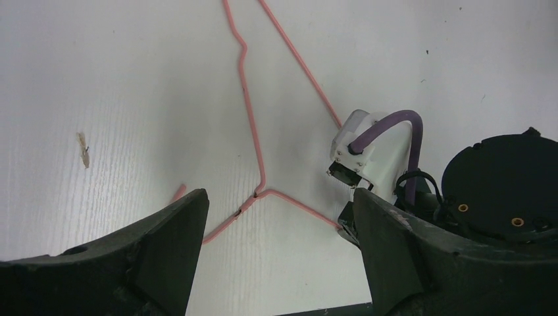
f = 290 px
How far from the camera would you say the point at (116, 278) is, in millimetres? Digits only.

67

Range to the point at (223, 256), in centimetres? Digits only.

29.4

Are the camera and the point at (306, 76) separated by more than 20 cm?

yes

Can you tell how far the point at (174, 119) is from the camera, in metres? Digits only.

0.271

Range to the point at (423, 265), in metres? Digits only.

0.075

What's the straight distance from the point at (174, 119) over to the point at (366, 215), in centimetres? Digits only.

21.2

